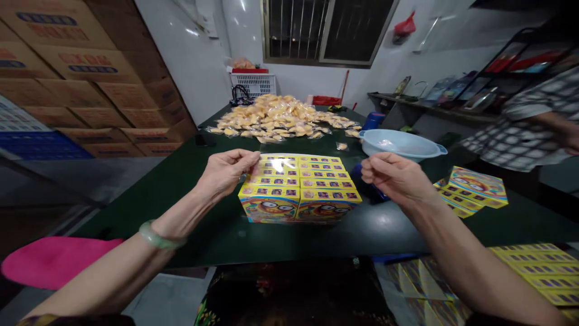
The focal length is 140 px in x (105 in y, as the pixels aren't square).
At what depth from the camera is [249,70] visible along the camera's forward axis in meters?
1.315

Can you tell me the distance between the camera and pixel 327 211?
0.892 ft

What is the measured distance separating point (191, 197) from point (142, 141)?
2024 millimetres

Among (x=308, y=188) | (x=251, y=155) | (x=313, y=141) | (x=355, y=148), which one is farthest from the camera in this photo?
(x=355, y=148)

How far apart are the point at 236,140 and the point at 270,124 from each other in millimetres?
250

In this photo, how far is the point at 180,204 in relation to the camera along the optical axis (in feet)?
0.629

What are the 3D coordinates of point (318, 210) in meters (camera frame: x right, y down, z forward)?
(0.057, 0.123, 0.269)

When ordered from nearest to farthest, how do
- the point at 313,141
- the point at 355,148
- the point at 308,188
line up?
the point at 308,188
the point at 313,141
the point at 355,148

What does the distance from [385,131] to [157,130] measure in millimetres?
1949

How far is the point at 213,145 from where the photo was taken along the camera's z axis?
67.0 cm

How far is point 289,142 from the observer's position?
74.8 cm

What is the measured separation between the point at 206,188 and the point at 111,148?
2.335m

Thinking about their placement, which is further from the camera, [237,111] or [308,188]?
[237,111]

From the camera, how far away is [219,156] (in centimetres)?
22.1

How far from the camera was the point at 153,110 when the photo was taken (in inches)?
49.90

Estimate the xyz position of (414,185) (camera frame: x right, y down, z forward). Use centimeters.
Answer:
(16.4, 4.1, 18.6)

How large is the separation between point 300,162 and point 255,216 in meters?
0.184

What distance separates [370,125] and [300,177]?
0.799 metres

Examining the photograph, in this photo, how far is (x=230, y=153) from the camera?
0.229m

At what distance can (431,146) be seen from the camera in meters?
0.586

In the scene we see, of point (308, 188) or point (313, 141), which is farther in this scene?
point (313, 141)

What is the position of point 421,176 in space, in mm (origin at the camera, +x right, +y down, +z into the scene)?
(180, 27, 193)
